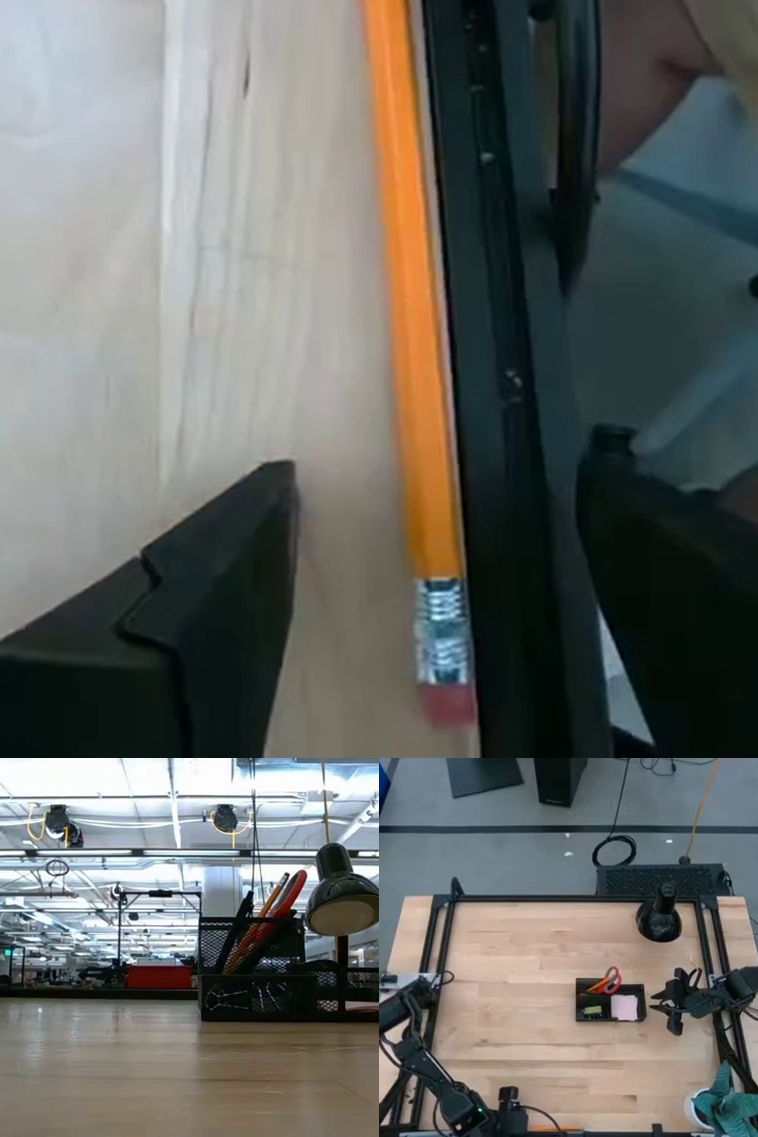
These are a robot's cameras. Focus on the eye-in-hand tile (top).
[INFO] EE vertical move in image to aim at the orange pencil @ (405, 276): Up.
